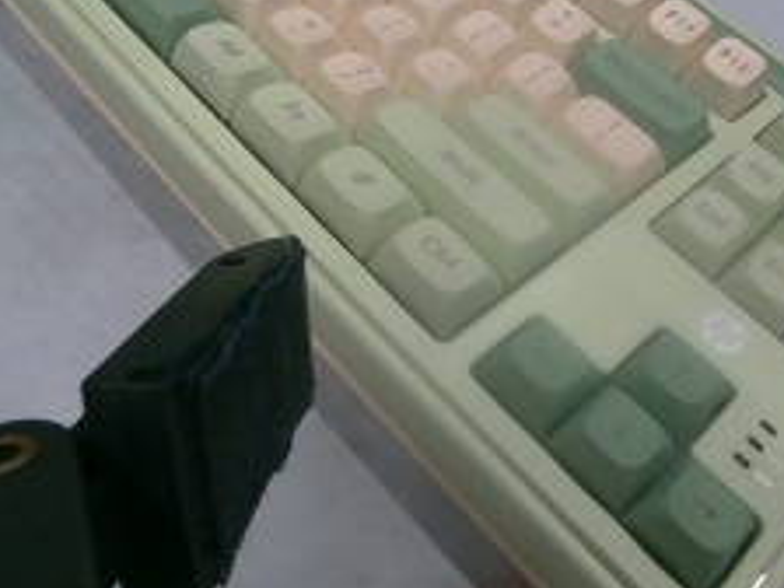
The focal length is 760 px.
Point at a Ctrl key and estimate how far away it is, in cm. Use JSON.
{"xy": [425, 264], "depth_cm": 14.8}
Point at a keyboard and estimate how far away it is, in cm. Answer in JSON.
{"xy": [414, 82], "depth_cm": 17.9}
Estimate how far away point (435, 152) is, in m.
0.165
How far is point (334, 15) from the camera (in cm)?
18.7
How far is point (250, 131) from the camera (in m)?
0.163
